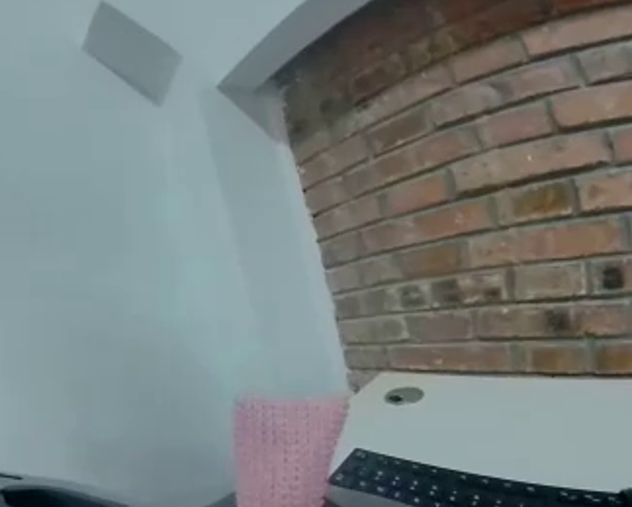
Find the distance between the cloth seen at (286, 494) and the camera. [millimeters] No need to be exact. Answer in JSON.

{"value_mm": 54}

Find the distance between the spot at pixel (161, 478) and the camera. [millimeters] No need to be exact. Answer in JSON.

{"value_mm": 385}

Find the distance between the spot at pixel (92, 147) and the camera. [millimeters] No need to be exact. Answer in JSON.

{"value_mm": 496}

Find the distance between the spot at pixel (314, 222) and the camera. [millimeters] No need to be exact. Answer in JSON.

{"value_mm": 679}

Find the distance between the spot at pixel (404, 323) and the camera. [millimeters] No need to be exact. Answer in JSON.

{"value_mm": 556}

Find the distance between the spot at pixel (102, 468) and the camera. [millimeters] No need to be exact. Answer in JSON.

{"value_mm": 335}

What's the as-the-crow-flies distance from the spot at pixel (404, 323) to the cloth seen at (286, 494)? [millimeters] No need to be exact. Answer in JSON.

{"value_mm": 538}

